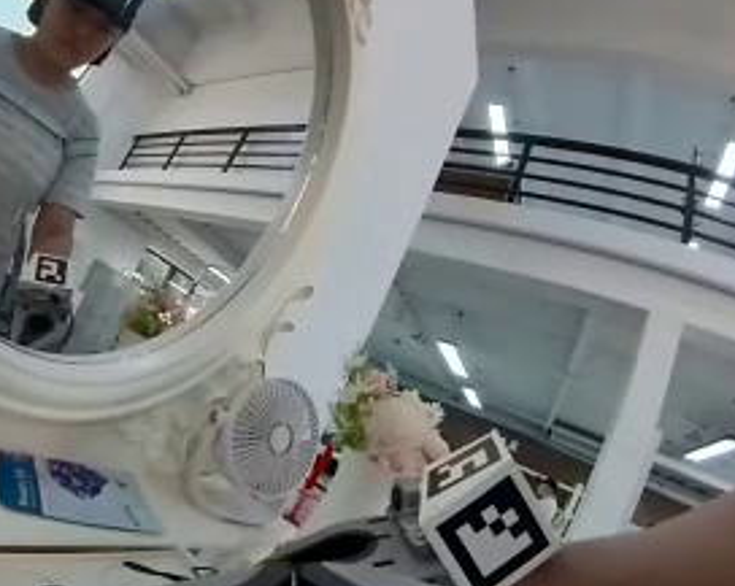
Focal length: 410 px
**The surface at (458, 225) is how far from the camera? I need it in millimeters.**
Around 3156 mm.

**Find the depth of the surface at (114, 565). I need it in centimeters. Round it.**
23 cm.

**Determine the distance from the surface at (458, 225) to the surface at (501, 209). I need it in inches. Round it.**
About 13 in, straight-line.

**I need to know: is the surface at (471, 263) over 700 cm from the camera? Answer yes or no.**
No

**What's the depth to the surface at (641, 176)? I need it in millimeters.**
Maybe 3106 mm.

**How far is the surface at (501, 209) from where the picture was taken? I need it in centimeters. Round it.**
I'd say 301 cm.

